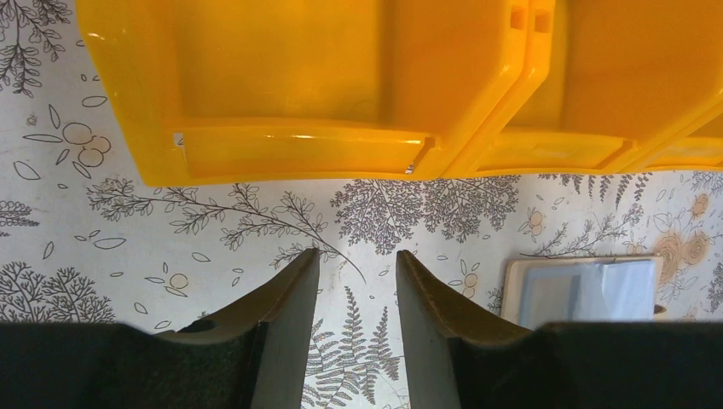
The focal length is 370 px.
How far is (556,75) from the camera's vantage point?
0.724ft

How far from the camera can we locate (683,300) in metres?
0.32

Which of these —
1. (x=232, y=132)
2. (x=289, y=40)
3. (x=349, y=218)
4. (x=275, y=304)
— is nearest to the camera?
(x=275, y=304)

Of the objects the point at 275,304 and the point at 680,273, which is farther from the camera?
the point at 680,273

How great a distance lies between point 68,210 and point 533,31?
18.3 centimetres

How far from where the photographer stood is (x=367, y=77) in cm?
18.0

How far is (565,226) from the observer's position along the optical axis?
24.9 cm

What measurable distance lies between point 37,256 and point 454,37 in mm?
182

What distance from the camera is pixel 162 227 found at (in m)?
0.16

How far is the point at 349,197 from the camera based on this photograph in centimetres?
18.8

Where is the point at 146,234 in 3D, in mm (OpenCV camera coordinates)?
(-93, 11, 156)

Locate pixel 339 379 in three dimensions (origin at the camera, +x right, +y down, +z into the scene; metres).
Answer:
(-0.013, 0.095, 0.203)

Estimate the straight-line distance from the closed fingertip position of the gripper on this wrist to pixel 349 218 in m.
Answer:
0.04

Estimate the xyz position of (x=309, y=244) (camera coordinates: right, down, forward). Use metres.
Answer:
(-0.027, 0.018, 0.184)

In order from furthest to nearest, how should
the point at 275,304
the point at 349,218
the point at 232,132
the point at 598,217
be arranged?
the point at 598,217 → the point at 349,218 → the point at 232,132 → the point at 275,304

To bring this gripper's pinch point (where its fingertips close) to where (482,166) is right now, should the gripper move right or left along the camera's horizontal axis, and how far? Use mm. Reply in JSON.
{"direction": "right", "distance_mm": 57}

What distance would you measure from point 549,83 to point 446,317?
0.20 m

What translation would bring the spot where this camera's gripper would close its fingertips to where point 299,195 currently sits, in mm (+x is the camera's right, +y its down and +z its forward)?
(-29, -25, 29)

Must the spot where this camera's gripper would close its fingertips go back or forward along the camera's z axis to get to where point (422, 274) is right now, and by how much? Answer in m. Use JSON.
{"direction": "back", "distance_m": 0.039}

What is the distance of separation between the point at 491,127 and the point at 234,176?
9.7 cm

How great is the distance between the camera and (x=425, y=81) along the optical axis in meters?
0.15

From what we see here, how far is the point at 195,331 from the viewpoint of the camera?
0.07m

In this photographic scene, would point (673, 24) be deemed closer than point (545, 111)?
Yes

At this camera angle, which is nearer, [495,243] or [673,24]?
[673,24]

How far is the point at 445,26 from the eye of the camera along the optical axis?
0.458 feet

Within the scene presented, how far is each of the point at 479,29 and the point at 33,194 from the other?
175 millimetres

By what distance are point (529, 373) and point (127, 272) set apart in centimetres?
16.7
